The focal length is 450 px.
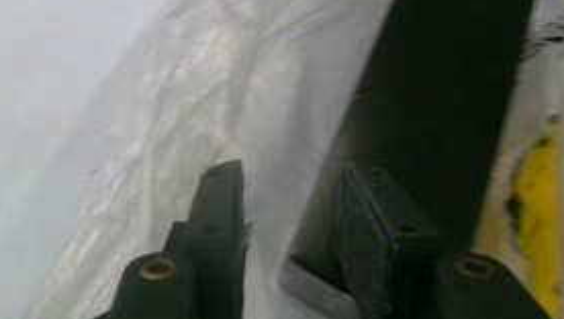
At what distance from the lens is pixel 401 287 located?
0.250 feet

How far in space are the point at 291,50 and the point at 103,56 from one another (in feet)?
0.298

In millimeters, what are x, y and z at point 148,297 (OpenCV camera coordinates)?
(-19, 20, 61)

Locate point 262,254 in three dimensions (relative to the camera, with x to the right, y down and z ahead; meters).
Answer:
(-0.008, 0.036, 0.168)

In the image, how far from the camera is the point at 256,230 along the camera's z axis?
0.561 feet

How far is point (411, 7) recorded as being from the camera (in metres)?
0.161

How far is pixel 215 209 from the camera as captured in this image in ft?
0.274

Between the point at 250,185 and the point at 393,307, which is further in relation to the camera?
the point at 250,185

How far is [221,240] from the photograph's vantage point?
7.4 centimetres

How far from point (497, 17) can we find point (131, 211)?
15.6 centimetres

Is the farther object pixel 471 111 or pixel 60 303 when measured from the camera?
pixel 60 303

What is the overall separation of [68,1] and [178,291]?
212 millimetres

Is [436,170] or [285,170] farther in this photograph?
[285,170]

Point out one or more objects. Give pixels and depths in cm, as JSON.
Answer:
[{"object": "black box", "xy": [440, 78], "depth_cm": 15.0}]

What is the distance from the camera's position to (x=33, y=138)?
193 mm

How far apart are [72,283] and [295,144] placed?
106 mm

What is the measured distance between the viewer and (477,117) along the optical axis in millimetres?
145

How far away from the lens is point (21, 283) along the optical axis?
0.169 m
